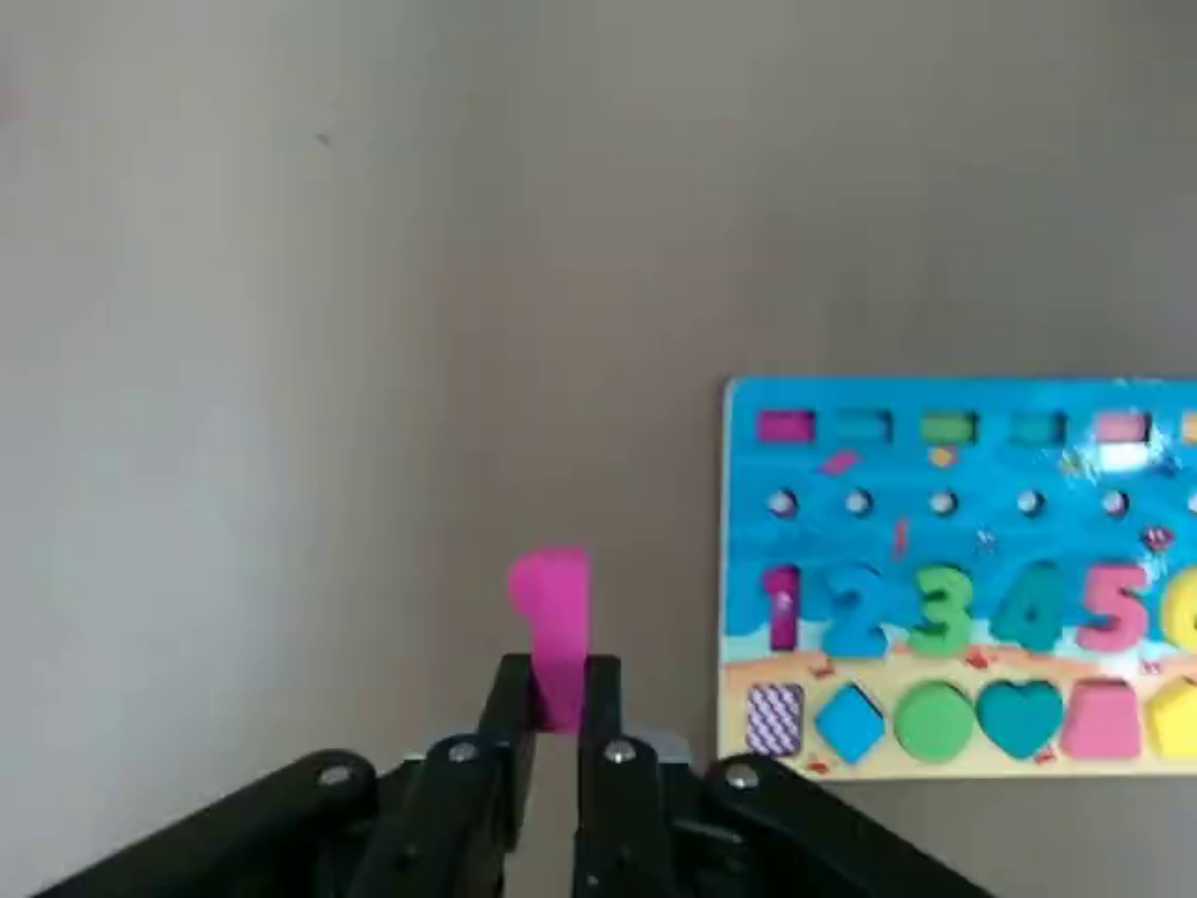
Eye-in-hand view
**How wide should I open the fingers to get around the green circle? Write numbers in words.**
three centimetres

**what is distance between the green circle at (932,719) and the toy board at (958,565)
Write numbers in words.**
seven centimetres

